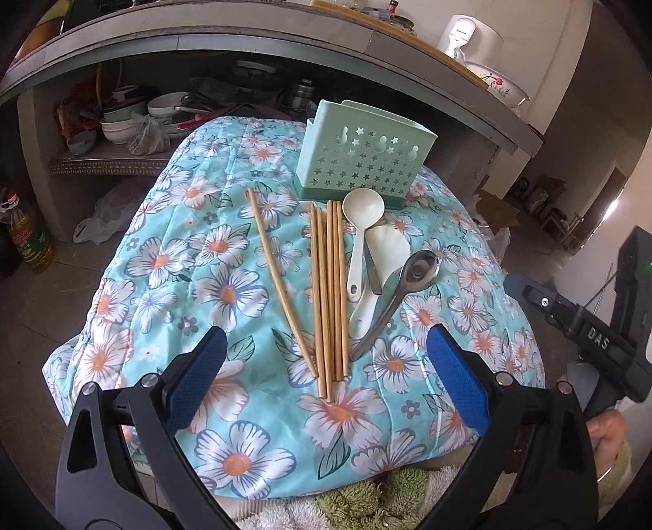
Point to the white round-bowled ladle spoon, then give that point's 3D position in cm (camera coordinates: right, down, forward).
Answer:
(360, 228), at (4.4, -4.1, 32.8)

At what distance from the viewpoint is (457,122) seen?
0.592 metres

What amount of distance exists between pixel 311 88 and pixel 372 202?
674 millimetres

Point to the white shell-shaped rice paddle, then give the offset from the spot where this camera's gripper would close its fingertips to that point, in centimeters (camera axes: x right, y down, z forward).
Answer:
(381, 265), offset (6.4, -2.8, 16.6)

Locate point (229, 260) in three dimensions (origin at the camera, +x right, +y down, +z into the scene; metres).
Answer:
(-0.096, 0.001, 0.232)

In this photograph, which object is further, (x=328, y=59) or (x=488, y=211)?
(x=488, y=211)

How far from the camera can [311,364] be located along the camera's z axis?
188 mm

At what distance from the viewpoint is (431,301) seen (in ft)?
0.921

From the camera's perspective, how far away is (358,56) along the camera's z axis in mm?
354

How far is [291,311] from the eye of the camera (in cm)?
21.6

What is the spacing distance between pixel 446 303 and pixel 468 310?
0.038 m

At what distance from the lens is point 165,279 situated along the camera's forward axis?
0.196m

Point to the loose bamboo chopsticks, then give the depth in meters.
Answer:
(332, 293), 0.246 meters

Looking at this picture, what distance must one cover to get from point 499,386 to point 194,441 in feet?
0.589

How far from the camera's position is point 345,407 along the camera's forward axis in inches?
6.63

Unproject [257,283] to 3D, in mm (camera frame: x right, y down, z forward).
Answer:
(-66, 23, 226)

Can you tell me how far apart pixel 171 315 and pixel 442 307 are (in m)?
0.289

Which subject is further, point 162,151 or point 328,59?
point 162,151

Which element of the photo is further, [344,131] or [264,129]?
[264,129]

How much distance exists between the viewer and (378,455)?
0.142 m
